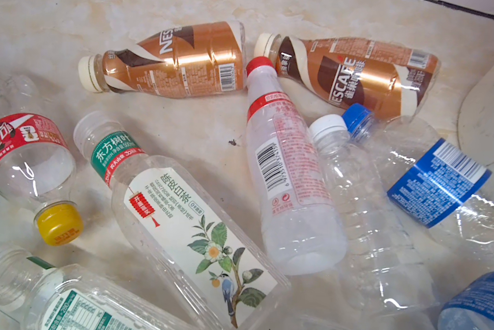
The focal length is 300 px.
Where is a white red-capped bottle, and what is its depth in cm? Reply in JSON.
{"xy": [303, 234], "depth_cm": 19.5}
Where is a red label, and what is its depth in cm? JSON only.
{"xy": [19, 129], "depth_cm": 22.7}
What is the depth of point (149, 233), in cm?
19.8
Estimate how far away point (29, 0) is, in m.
0.374
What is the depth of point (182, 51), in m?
0.265
